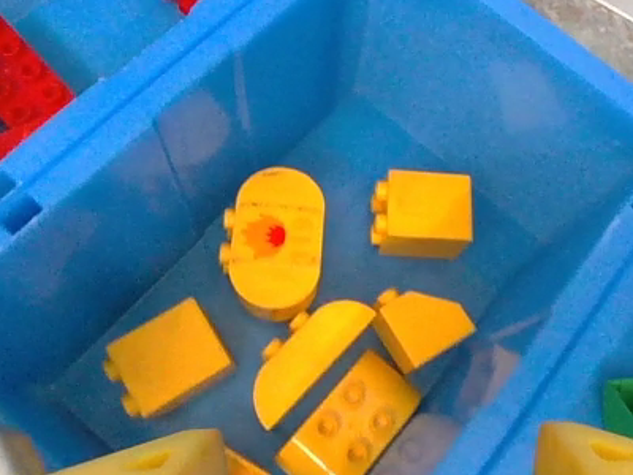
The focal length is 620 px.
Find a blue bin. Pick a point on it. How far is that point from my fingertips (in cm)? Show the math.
Where the fingertips would meet: pixel (382, 456), depth ≈ 9.3 cm
Blue bin: pixel (385, 56), depth ≈ 28.7 cm
Forward = object depth - fingertip depth = 28.7 - 9.3 = 19.4 cm
Right of the fingertips ≈ 0.3 cm
Down from the fingertips ≈ -11.3 cm
Total distance = √(forward² + right² + down²) = √(19.4² + 0.3² + (-11.3)²) = 22.5 cm
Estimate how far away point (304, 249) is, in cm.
26.2
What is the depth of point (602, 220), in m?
0.217
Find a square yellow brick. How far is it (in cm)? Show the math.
Location: (174, 355)
Edges: (124, 385), (215, 332)
Span in pixels = √((215 - 124)² + (385 - 332)²) = 105 px
Physical span ≈ 4.0 cm
Depth = focal length × physical span / span in pixels = 620 × 4.0 / 105 = 23.6 cm
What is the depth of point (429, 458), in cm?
18.5
